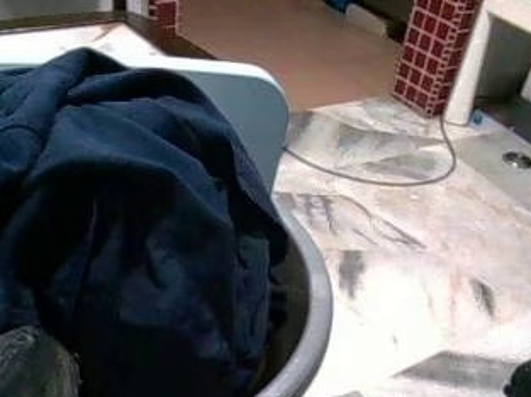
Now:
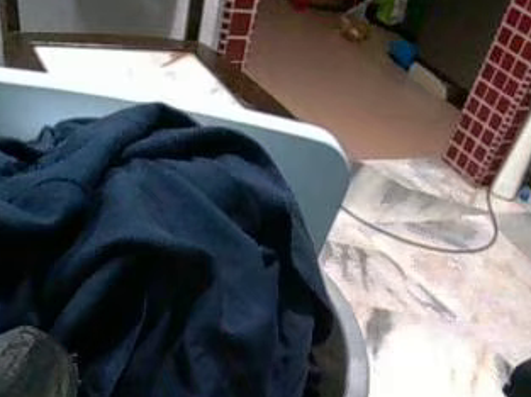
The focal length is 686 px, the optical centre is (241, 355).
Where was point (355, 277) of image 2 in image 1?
[321, 224]
